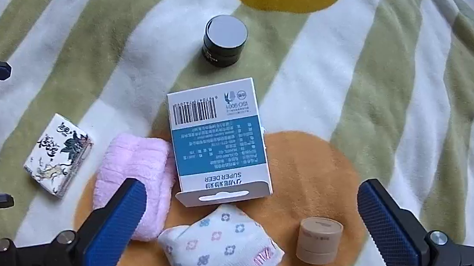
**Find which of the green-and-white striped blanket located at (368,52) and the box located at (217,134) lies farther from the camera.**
the green-and-white striped blanket

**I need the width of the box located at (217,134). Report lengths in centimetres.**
6.2 centimetres

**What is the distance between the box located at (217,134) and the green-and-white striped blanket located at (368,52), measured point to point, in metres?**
0.170 metres

